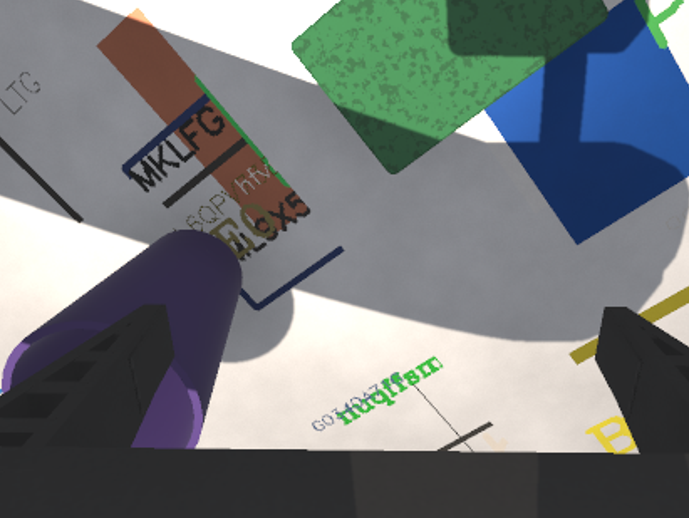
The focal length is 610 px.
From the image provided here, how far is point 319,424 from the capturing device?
349mm

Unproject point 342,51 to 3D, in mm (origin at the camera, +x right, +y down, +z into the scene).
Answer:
(-1, -79, 232)

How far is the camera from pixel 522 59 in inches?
8.98

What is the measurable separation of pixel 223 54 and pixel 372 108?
0.075 m

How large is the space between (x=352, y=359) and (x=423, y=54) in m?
0.167

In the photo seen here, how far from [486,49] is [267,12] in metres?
0.095

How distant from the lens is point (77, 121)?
0.285 meters

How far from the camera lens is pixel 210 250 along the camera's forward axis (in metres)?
0.287

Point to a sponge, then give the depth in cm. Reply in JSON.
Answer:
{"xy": [446, 36], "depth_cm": 22.7}

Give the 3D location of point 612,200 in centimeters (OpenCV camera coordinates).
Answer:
(12.6, -2.8, 28.0)

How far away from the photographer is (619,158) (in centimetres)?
27.2

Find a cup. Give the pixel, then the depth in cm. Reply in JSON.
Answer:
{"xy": [195, 315], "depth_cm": 23.6}

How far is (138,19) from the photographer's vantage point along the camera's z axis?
0.866 ft

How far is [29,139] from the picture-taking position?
0.291 meters

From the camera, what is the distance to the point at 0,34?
27.1cm

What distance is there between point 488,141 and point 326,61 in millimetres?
86
